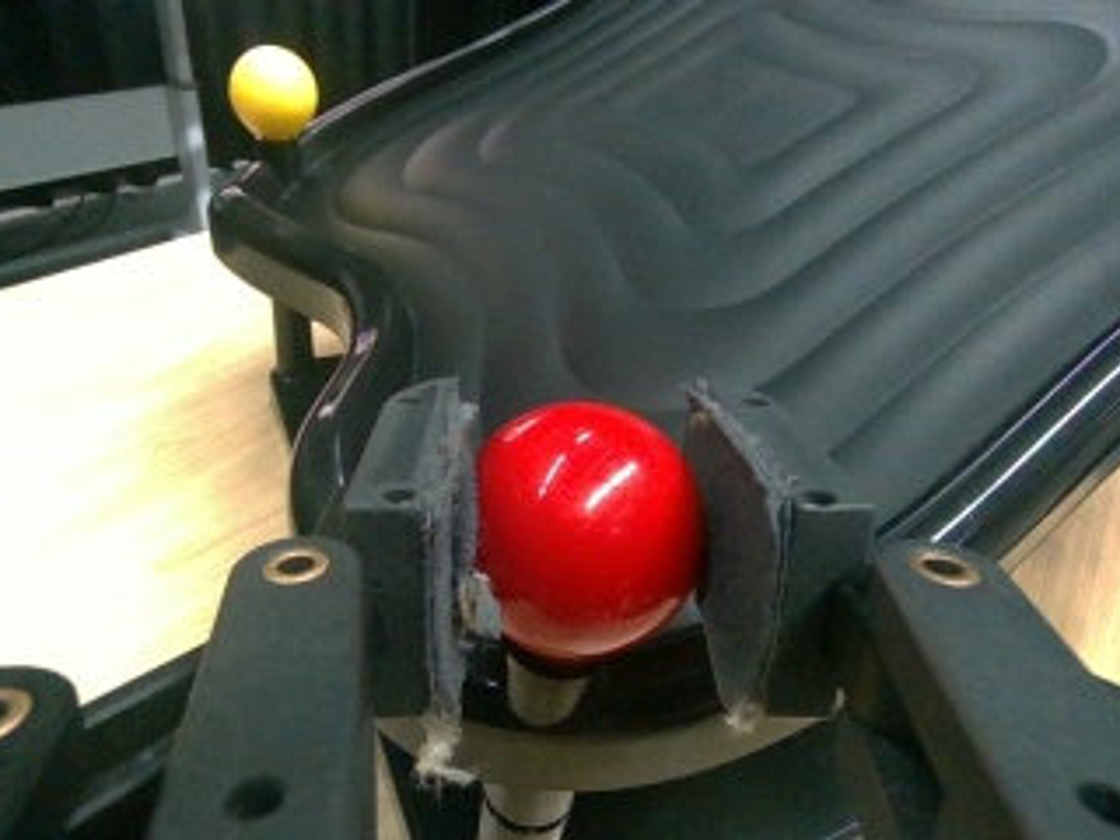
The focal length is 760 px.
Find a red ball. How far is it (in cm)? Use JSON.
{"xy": [586, 530], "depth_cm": 8.9}
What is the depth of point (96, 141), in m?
1.58
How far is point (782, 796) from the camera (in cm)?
20.9
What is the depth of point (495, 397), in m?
0.20
